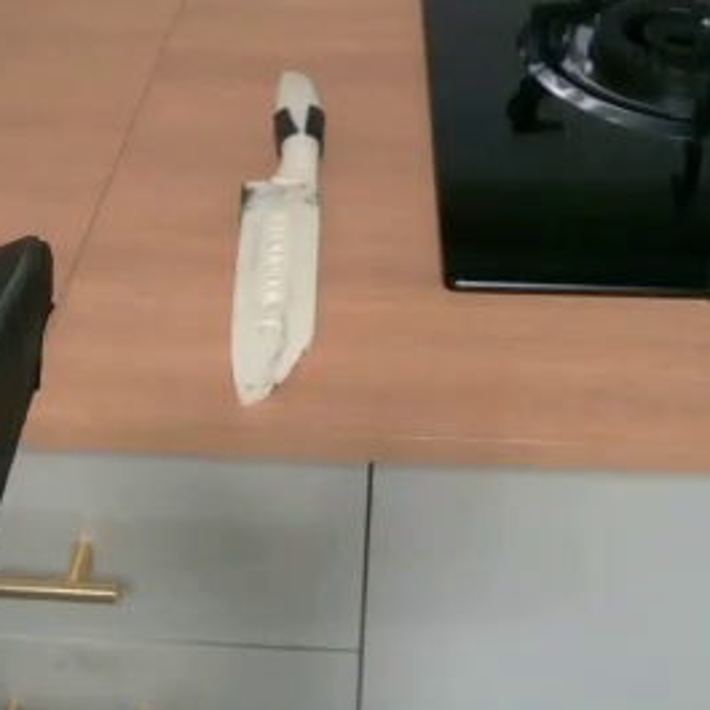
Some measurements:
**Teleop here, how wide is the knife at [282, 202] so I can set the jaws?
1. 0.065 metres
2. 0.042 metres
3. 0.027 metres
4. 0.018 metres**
2

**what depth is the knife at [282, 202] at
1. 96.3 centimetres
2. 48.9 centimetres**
2

